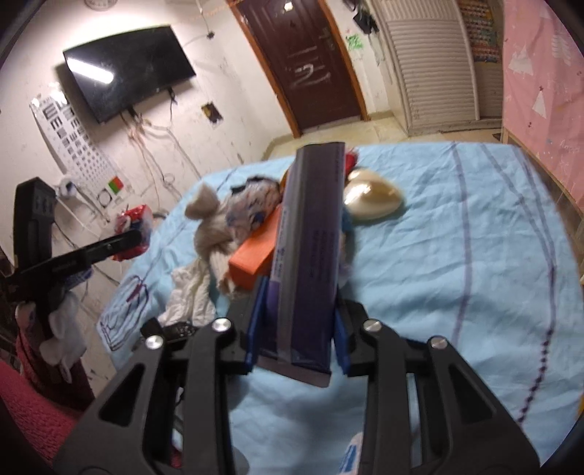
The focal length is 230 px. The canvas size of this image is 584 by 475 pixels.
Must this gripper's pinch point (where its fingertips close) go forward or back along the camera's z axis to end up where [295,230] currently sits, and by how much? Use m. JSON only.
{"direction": "back", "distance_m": 0.040}

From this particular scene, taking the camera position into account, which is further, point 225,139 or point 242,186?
point 225,139

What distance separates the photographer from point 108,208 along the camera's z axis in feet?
2.514

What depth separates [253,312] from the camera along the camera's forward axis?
87 mm

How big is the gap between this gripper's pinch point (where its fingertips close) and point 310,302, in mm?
43

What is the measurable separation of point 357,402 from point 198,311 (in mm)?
145

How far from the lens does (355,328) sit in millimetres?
78

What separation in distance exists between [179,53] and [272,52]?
1118mm

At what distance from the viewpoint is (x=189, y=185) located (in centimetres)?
130.7

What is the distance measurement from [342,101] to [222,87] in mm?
1267

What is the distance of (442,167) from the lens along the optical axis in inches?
7.90

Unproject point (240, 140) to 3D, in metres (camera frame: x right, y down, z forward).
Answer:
(-0.524, -0.849, 1.962)

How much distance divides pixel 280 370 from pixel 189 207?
0.174m

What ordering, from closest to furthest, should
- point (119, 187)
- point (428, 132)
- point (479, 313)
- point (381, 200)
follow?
1. point (479, 313)
2. point (381, 200)
3. point (119, 187)
4. point (428, 132)

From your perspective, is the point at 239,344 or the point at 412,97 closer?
the point at 239,344

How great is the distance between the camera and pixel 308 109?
227.9 cm

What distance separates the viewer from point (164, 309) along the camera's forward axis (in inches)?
8.25

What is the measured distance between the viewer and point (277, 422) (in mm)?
101

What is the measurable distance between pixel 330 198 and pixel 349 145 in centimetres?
203.7

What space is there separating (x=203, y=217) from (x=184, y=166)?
1.298 m

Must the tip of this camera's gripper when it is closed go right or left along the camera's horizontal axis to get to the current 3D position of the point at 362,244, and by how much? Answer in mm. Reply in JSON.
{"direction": "right", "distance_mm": 55}

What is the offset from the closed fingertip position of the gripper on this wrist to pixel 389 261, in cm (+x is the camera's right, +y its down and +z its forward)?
(7.0, -1.3, 3.1)

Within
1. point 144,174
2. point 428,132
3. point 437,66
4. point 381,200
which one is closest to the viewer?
point 381,200

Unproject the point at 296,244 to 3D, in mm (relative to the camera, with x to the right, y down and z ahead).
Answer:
(0, 5, 88)

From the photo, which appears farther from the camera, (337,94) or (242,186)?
(337,94)

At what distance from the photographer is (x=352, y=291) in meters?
0.154

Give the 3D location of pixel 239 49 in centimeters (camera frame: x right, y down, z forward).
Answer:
(-59.7, -193.5, 176.6)
